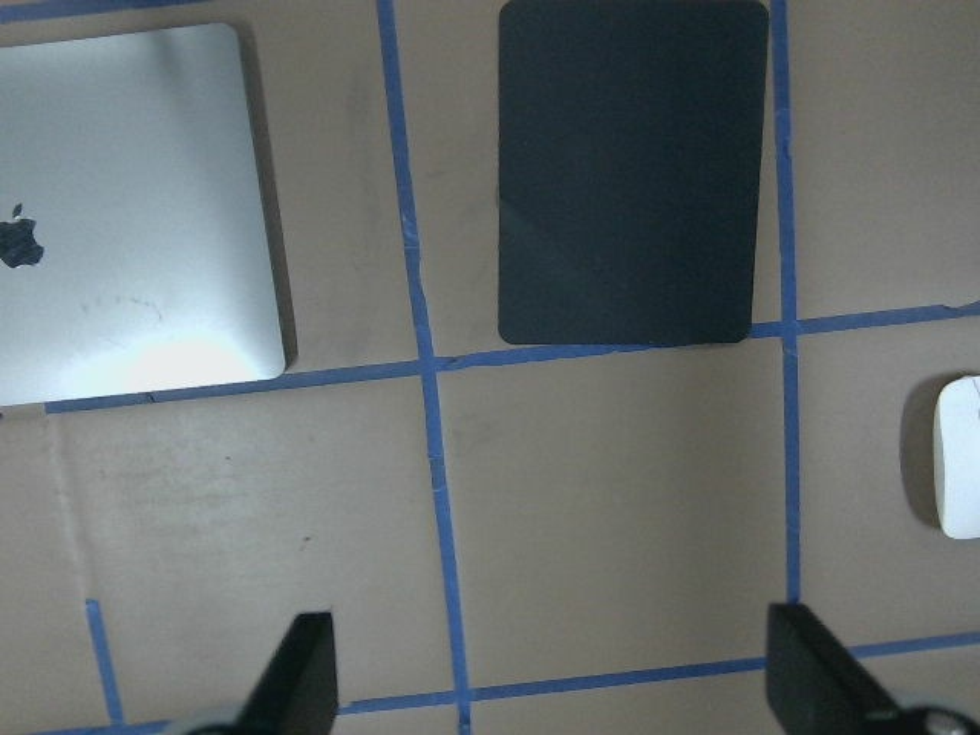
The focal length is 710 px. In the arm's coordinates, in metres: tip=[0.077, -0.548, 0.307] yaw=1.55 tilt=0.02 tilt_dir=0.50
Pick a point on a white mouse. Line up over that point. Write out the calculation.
White mouse: pixel (951, 506)
Where the gripper would land: (507, 402)
Gap right in the image ≈ 0.301 m
Gap up in the image ≈ -0.077 m
Image right, in the arm's axes = (cos(yaw), sin(yaw)) = (cos(1.55), sin(1.55)) = (0.021, 1.000)
Image up, in the arm's axes = (-sin(yaw), cos(yaw)) = (-1.000, 0.021)
Move = gap right × image right + gap up × image up = 0.301 × (0.021, 1.000) + (-0.077) × (-1.000, 0.021) = (0.083, 0.299) m
Goal = tip + move = (0.077, -0.548) + (0.083, 0.299) = (0.160, -0.249) m
Length of the move = √(0.083² + 0.299²) = 0.310 m
Lined up before moving (within 0.02 m)? 0.310 ≥ 0.02, so no
